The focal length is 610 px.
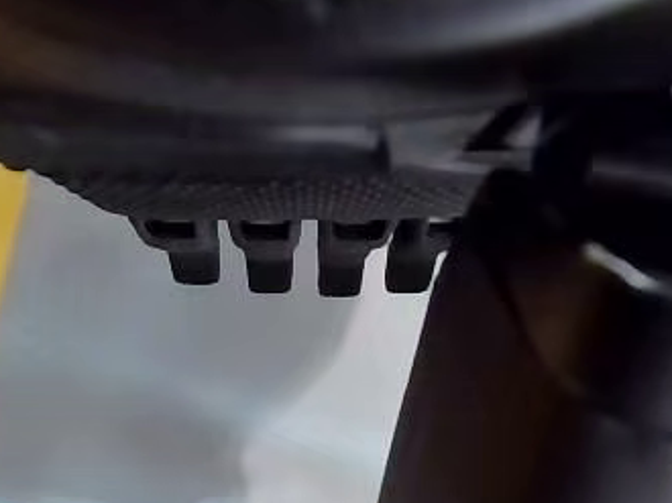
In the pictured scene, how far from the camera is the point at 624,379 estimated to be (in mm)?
46

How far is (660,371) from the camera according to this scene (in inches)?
1.78

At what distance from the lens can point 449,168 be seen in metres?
0.065

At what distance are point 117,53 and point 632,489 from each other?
0.166ft

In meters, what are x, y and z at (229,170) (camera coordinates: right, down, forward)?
(-0.011, -0.008, 0.064)

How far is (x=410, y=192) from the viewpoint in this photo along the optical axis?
73 mm

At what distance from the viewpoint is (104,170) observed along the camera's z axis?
2.54 inches

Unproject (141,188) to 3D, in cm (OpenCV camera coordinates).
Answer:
(-2.3, -0.7, 7.2)

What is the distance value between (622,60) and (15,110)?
0.049m

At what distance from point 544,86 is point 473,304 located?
0.72 inches

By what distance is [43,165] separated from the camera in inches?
2.52

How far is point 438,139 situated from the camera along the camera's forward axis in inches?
2.27

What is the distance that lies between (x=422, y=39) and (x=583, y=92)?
1.5 centimetres

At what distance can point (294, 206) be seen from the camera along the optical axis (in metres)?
0.080

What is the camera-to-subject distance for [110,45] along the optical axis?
0.047 m

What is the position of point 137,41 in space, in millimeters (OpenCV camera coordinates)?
(-14, -15, 47)
